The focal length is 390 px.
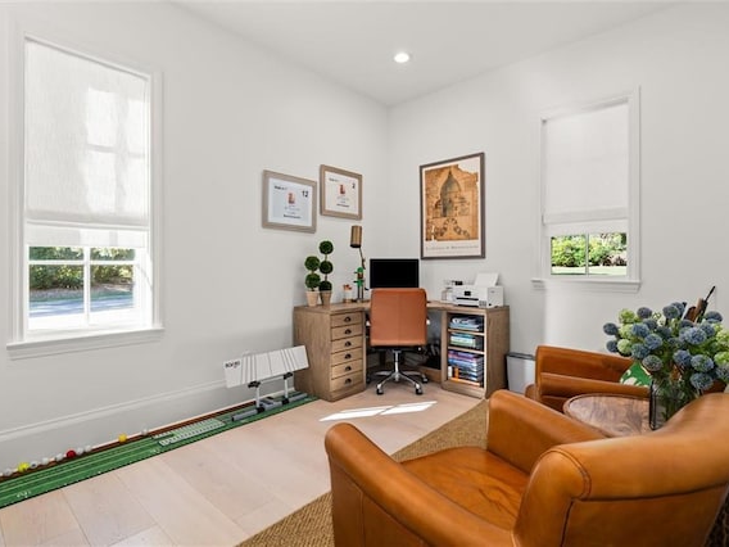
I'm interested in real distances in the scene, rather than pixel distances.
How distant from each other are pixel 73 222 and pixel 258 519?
6.79 ft

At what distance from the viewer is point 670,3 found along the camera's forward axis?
2.82m

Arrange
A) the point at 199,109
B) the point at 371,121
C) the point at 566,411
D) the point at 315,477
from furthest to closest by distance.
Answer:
the point at 371,121 → the point at 199,109 → the point at 315,477 → the point at 566,411

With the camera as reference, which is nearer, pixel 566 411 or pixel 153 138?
pixel 566 411

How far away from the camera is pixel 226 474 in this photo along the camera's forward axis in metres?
2.18

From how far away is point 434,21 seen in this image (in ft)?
10.0

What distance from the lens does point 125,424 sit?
8.56 ft

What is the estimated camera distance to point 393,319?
3.44 meters

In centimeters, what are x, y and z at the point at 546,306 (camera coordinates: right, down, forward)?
(163, 29, 348)

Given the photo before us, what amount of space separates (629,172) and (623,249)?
0.61 meters

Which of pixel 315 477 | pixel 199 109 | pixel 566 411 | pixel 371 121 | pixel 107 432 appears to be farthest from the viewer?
pixel 371 121

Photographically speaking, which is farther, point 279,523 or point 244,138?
point 244,138

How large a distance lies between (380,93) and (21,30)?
9.98 ft

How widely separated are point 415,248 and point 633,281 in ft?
6.90

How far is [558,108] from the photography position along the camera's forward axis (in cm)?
340

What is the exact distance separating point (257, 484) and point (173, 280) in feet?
5.17

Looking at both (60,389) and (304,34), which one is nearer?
(60,389)

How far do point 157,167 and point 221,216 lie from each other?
22.4 inches

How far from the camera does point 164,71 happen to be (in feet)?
9.25

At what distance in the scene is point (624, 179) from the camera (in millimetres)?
3099

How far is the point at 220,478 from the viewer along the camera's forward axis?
2.14m

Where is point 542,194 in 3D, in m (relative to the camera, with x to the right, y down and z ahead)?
(1.61, -0.72, 3.52)

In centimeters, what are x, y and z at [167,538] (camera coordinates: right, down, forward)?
(-84, 114, 167)
